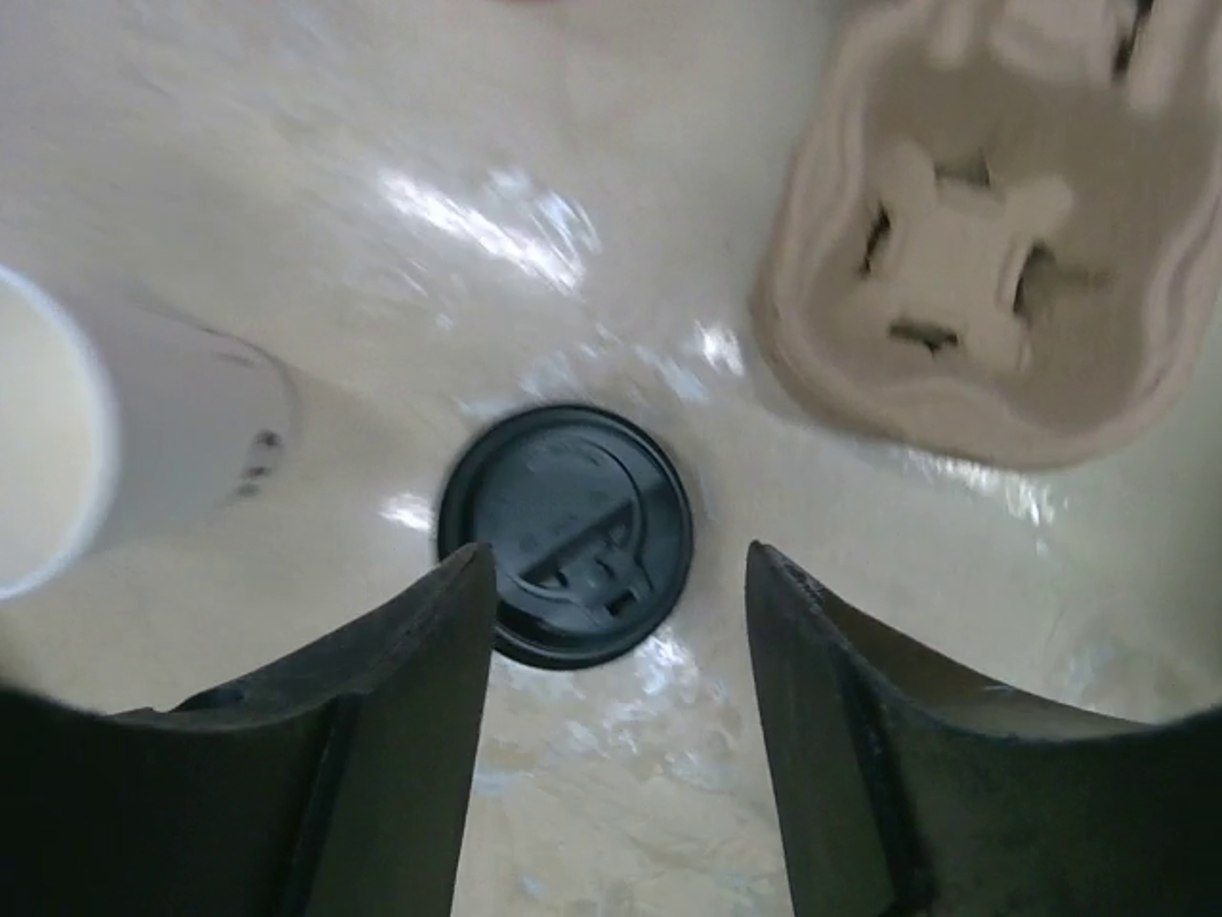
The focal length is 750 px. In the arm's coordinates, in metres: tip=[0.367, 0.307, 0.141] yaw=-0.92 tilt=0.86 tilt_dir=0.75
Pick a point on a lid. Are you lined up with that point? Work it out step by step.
Lid: pixel (575, 497)
Going straight down, the gripper lands at: (660, 513)
Offset right in the picture ≈ -0.031 m
Offset up in the picture ≈ 0.004 m
Picture right, in the arm's axes = (cos(yaw), sin(yaw)) = (cos(-0.92), sin(-0.92)) = (0.606, -0.796)
Picture up, in the arm's axes = (-sin(yaw), cos(yaw)) = (0.796, 0.606)
Move = offset right × picture right + offset up × picture up = -0.031 × (0.606, -0.796) + 0.004 × (0.796, 0.606) = (-0.016, 0.027) m
Target = tip + move = (0.367, 0.307) + (-0.016, 0.027) = (0.351, 0.334) m
Distance to move = √((-0.016)² + 0.027²) = 0.031 m
Lined up (within 0.02 m)? 0.031 ≥ 0.02, so no
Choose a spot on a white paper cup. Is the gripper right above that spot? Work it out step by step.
White paper cup: pixel (142, 419)
Going straight down, the gripper lands at: (660, 513)
Offset right in the picture ≈ -0.123 m
Offset up in the picture ≈ 0.030 m
Picture right, in the arm's axes = (cos(yaw), sin(yaw)) = (cos(-0.92), sin(-0.92)) = (0.606, -0.796)
Picture up, in the arm's axes = (-sin(yaw), cos(yaw)) = (0.796, 0.606)
Move = offset right × picture right + offset up × picture up = -0.123 × (0.606, -0.796) + 0.030 × (0.796, 0.606) = (-0.051, 0.116) m
Target = tip + move = (0.367, 0.307) + (-0.051, 0.116) = (0.316, 0.423) m
Distance to move = √((-0.051)² + 0.116²) = 0.127 m
Lined up (within 0.02 m)? 0.127 ≥ 0.02, so no
